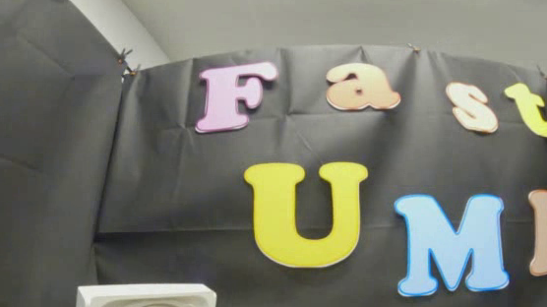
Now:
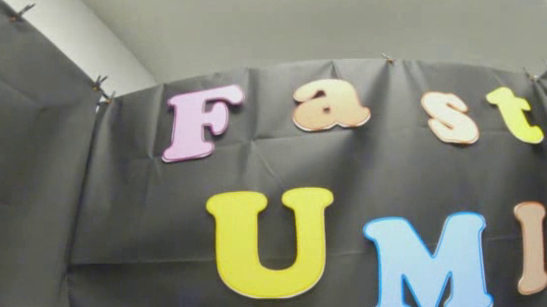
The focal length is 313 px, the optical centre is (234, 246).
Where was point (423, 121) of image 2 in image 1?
[448, 109]
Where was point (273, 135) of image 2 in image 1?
[308, 111]
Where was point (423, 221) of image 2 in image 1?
[448, 200]
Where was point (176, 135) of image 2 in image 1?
[209, 107]
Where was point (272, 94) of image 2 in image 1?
[304, 74]
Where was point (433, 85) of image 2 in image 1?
[456, 76]
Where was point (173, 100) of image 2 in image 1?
[205, 74]
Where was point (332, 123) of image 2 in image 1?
[364, 104]
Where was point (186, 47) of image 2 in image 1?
[202, 24]
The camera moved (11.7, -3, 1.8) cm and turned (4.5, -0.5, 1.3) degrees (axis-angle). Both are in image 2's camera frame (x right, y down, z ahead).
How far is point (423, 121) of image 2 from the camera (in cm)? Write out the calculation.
Match in image 1: (448, 109)
Lens distortion: too large to triangulate
Depth by eye ~ 82.2 cm
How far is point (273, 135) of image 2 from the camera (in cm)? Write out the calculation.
Match in image 1: (308, 111)
Lens distortion: too large to triangulate
Depth by eye ~ 95.2 cm
